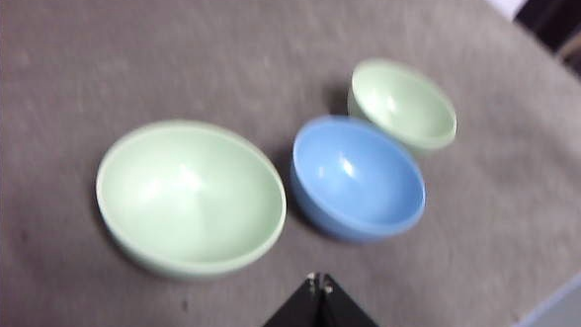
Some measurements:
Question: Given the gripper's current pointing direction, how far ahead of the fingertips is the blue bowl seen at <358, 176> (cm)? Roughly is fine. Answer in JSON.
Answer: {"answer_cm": 34}

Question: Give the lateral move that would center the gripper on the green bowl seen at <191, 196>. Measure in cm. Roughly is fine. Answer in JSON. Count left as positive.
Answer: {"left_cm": 11}

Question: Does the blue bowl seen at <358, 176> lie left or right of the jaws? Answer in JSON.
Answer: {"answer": "right"}

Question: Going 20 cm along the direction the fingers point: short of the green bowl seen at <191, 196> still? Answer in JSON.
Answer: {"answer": true}

